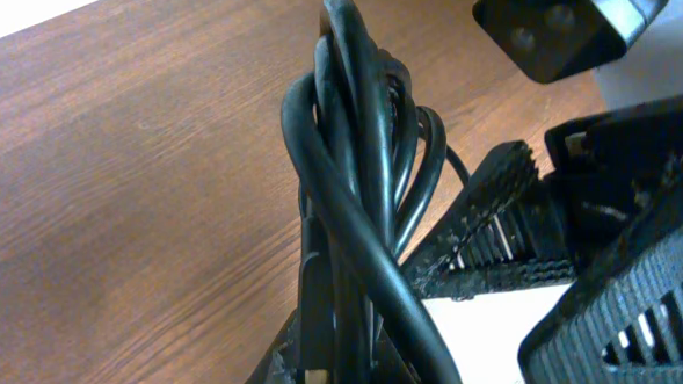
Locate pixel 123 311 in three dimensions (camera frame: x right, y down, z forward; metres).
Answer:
(-0.191, 0.105, 0.326)

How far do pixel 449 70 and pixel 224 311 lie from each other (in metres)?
0.42

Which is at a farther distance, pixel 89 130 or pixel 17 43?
pixel 17 43

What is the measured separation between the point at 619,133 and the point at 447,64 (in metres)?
0.43

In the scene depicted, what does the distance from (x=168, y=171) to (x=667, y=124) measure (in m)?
0.39

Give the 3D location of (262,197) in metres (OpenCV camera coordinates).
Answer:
(-0.082, 0.006, 0.394)

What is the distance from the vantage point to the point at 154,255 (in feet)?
1.15

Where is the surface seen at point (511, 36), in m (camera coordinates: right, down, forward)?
(0.064, -0.058, 0.141)

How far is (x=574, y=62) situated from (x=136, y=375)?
36.4 cm

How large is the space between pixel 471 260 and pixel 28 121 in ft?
1.50

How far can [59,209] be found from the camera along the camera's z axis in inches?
13.98

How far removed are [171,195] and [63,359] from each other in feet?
0.54

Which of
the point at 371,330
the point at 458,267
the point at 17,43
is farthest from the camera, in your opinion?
the point at 17,43

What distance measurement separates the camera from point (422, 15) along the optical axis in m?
0.56

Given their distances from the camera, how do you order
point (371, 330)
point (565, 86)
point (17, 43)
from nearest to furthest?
point (371, 330), point (17, 43), point (565, 86)

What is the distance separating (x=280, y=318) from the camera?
1.128 feet

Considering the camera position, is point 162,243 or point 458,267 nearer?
point 458,267

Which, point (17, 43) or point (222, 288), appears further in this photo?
point (17, 43)

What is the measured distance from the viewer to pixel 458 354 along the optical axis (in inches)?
13.98

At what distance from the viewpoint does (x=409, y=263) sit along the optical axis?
151 mm

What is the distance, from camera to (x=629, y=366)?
7.4cm

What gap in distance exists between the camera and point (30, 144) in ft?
1.24

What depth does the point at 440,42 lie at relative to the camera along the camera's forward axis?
21.36 inches
